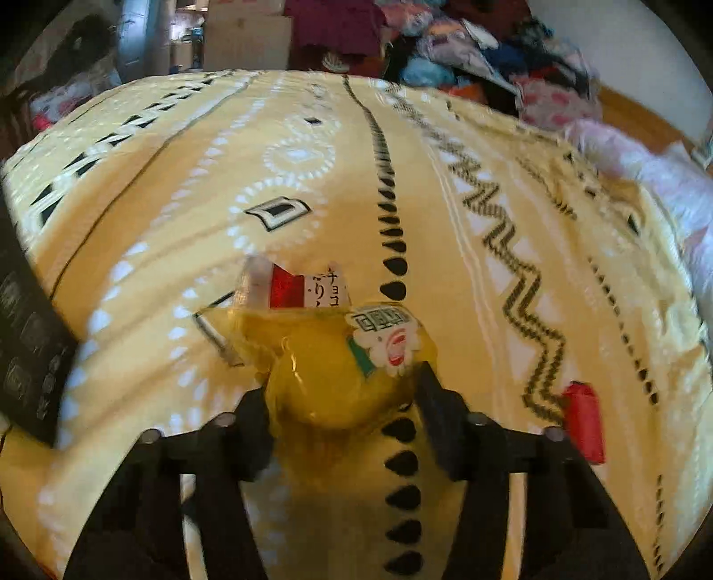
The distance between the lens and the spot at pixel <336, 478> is 9.5 cm.
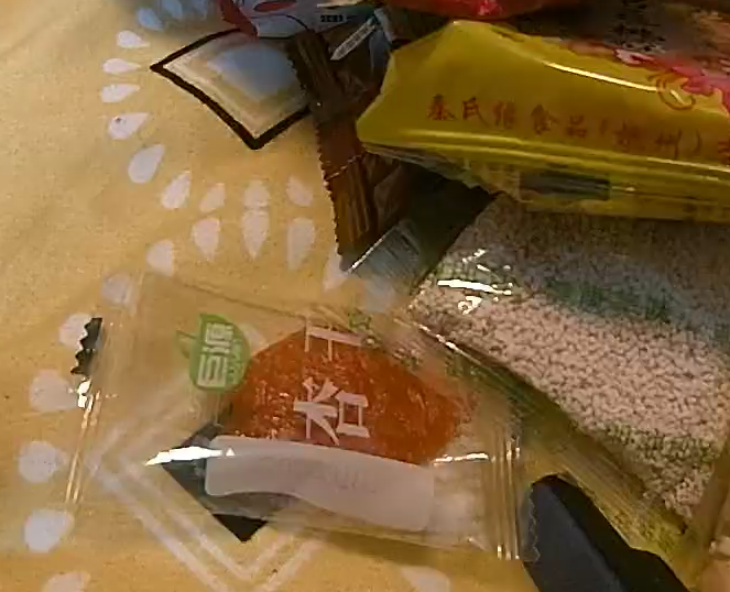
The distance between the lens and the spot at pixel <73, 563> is 8.6 cm.
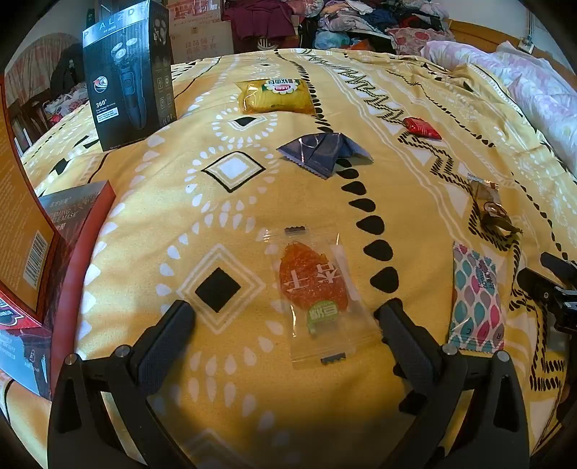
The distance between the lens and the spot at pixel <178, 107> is 26.9 cm.
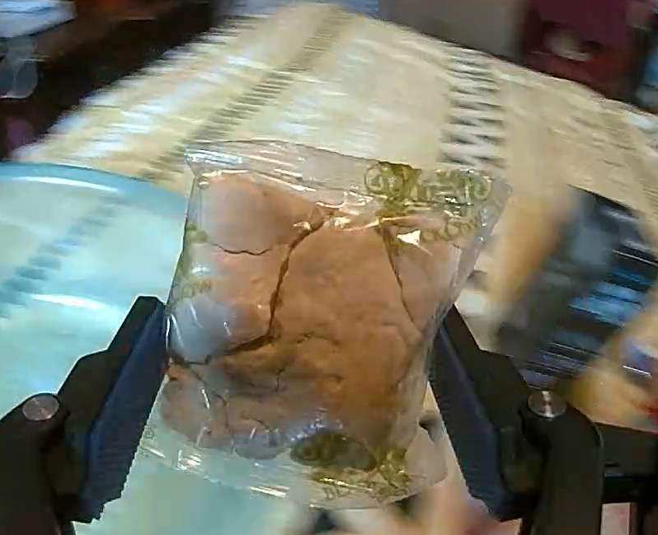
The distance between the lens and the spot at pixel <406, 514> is 35.2 cm.
